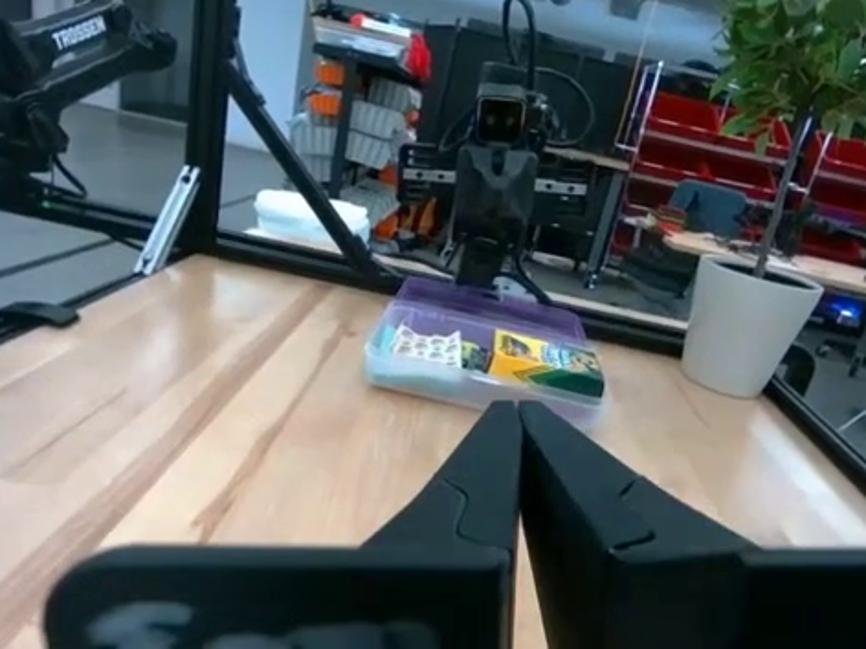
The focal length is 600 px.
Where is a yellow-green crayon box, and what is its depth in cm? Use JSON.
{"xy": [545, 363], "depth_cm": 51.5}
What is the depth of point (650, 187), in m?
4.094
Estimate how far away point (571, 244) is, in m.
4.124
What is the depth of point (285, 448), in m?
0.405
